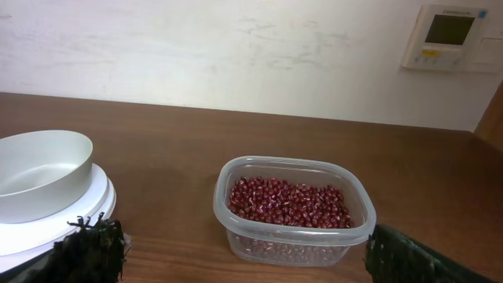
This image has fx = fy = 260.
(1) Which direction and how far sideways to align the fingertips with the bowl at (45, 163)?
1) left by 25.5 centimetres
2) right by 25.5 centimetres
Solution: 1
(2) The bowl at (45, 163): how far in front of the fingers, along the direction the hand points?
1) 13.4 centimetres
2) 5.9 centimetres
3) 20.1 centimetres
4) 8.9 centimetres
Solution: 3
